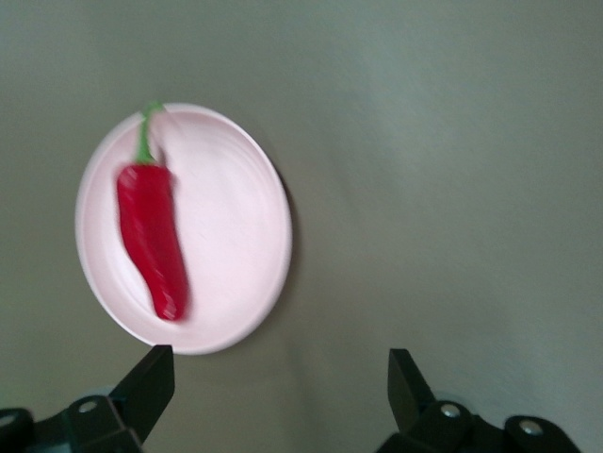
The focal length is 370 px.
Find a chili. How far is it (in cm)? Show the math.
Location: (152, 241)
Endpoints: (120, 218), (173, 210)
Size in pixels = √((173 − 120)² + (218 − 210)²) = 54 px
True size ≈ 4.1 cm
Distance = focal length × true size / size in pixels = 370 × 4.1 / 54 = 28.1 cm
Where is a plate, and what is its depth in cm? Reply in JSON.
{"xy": [236, 235], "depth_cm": 30.2}
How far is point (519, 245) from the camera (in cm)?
24.8
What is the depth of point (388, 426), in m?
0.28
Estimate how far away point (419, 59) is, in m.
0.26
